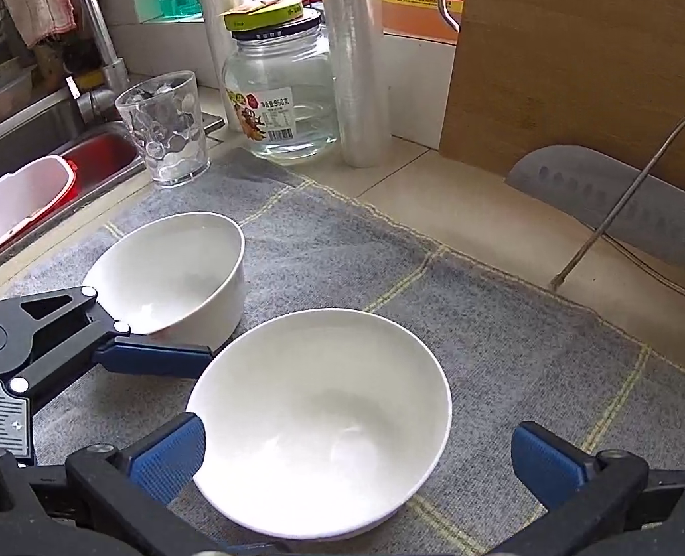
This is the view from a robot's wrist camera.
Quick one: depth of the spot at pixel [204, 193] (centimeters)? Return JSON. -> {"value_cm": 43.8}
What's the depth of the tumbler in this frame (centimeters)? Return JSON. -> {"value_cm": 42.0}
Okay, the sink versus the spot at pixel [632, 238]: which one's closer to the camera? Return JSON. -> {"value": "spot at pixel [632, 238]"}
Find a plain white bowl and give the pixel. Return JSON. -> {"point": [176, 270]}
